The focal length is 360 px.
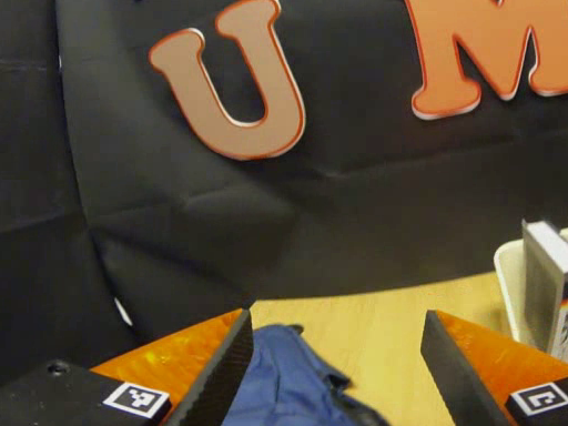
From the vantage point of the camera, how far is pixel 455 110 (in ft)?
1.64

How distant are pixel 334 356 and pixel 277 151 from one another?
44.0 centimetres

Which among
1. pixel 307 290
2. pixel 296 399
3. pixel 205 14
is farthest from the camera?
pixel 307 290

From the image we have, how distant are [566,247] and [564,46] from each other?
1.303 ft

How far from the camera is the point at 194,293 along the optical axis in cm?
86.5

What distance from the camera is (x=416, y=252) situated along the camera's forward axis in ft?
2.22

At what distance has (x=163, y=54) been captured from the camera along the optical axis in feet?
2.04

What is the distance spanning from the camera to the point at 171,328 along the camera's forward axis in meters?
0.88

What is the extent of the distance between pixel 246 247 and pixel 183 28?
1.772ft

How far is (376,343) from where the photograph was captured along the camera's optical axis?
60.0cm

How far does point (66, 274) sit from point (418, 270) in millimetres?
782

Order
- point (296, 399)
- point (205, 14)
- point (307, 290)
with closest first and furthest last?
point (296, 399)
point (205, 14)
point (307, 290)

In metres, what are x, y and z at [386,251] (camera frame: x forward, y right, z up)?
(0.694, 0.204, -0.093)

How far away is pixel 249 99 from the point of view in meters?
0.60

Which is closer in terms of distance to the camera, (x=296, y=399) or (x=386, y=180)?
(x=296, y=399)

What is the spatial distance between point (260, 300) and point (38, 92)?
30.36 inches

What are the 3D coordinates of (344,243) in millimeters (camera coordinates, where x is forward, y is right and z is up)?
(715, 121, -73)

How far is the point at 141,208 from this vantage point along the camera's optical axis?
0.76m

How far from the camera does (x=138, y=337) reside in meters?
0.87

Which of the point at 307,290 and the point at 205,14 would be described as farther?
the point at 307,290

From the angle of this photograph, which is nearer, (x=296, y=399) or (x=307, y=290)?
(x=296, y=399)

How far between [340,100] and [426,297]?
48.1cm

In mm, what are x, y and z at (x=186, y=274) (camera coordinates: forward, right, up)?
(851, -241, -179)
